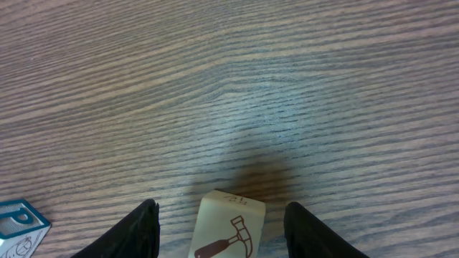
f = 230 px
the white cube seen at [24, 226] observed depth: 13.6 cm
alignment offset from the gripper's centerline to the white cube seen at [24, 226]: 11.9 cm left and 3.8 cm down
